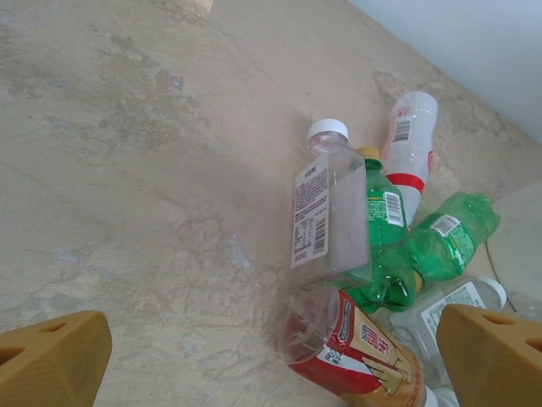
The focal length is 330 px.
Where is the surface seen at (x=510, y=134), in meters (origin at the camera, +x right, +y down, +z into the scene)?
(0.479, -0.132, 0.644)

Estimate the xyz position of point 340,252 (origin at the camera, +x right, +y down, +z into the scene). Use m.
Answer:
(0.053, 0.037, 0.242)

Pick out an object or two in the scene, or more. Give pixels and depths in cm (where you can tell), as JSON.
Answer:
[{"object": "red-labelled bottle", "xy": [356, 348], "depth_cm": 21.5}, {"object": "clear square bottle", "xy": [330, 212]}]

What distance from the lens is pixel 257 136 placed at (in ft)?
1.090

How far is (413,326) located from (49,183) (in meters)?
0.307

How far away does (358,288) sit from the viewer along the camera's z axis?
0.271 m

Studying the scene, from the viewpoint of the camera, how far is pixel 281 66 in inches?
15.48

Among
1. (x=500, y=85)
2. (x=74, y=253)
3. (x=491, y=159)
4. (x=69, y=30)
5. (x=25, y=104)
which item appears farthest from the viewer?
(x=500, y=85)

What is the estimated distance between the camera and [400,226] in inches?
11.29

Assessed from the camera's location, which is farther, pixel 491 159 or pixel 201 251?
pixel 491 159

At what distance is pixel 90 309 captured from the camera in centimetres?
20.9

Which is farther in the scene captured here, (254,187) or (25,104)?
(254,187)

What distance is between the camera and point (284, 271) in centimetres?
28.6

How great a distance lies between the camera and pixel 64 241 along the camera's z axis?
0.217 metres

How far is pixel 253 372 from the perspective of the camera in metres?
0.241

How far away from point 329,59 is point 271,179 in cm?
22.9

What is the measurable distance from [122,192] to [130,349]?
111 mm

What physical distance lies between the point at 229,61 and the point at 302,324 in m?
0.275
